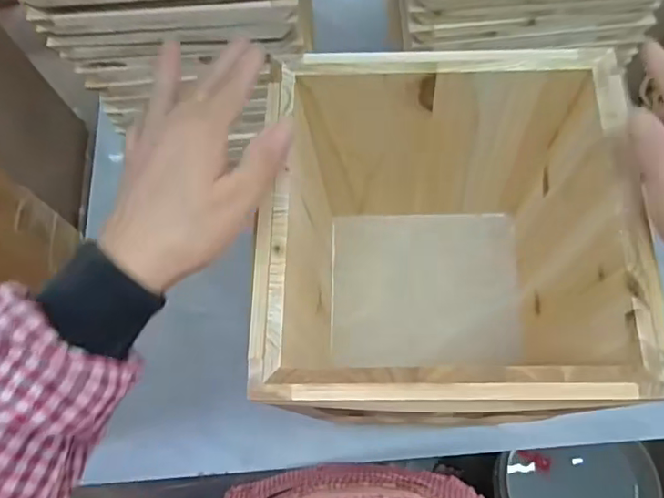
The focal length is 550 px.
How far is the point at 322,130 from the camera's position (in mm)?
448

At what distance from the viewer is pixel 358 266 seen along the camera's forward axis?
0.55m

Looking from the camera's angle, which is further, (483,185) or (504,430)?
(504,430)

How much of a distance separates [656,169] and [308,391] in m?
0.23

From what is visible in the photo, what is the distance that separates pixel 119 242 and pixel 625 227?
0.952 ft

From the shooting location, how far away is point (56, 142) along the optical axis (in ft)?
2.44

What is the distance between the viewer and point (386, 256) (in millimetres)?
547

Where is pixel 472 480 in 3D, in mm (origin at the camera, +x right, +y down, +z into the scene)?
(323, 533, 1225)

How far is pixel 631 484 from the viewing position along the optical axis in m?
0.94

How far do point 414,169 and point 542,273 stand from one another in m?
0.14

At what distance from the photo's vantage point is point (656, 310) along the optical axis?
0.31m

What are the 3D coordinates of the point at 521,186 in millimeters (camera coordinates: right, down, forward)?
(177, -58, 507)

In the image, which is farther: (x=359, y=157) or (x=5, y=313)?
(x=359, y=157)

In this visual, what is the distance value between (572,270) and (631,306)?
91mm

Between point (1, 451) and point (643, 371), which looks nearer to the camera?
point (1, 451)

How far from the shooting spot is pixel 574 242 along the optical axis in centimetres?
39.9

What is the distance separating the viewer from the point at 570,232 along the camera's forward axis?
406 millimetres

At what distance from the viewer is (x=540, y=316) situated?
0.46 m

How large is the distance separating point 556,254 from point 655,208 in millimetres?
126

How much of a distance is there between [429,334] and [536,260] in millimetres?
120

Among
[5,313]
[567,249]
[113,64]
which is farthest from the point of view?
[113,64]

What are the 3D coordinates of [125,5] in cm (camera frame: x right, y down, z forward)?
(-17.7, -21.0, 49.7)

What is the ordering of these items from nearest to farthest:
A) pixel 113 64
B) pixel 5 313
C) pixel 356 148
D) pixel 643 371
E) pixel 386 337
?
pixel 5 313 → pixel 643 371 → pixel 356 148 → pixel 386 337 → pixel 113 64
